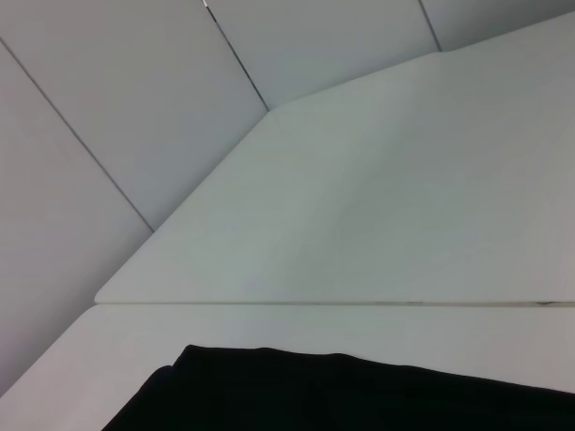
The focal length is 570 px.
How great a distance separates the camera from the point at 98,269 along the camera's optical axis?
983 mm

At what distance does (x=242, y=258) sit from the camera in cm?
74.4

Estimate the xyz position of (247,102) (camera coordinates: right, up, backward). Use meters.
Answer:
(-0.087, 0.245, -1.232)

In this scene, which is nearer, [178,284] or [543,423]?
[543,423]

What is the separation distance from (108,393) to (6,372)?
0.317m

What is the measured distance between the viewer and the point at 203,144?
114.8cm

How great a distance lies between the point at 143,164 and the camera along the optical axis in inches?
41.47

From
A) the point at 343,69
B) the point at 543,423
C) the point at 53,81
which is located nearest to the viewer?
the point at 543,423

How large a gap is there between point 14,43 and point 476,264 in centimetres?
78.3

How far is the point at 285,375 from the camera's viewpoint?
0.500 metres

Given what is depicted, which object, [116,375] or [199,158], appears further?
[199,158]

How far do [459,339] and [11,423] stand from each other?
581mm

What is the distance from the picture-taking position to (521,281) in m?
0.450

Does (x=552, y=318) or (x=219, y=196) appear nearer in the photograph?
(x=552, y=318)

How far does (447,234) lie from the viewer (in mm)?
549

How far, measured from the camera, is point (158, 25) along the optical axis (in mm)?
1086

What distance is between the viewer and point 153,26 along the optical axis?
107.9 cm

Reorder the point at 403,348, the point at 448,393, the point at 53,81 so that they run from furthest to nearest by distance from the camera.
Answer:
the point at 53,81
the point at 403,348
the point at 448,393

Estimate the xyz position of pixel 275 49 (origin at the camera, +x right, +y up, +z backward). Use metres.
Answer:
(-0.024, 0.334, -1.145)

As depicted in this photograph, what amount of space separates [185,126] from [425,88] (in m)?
0.479

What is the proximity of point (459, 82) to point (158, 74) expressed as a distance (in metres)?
0.559

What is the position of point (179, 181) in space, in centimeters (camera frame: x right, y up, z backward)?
(-21.0, 6.7, -110.8)

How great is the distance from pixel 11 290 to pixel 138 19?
0.529m
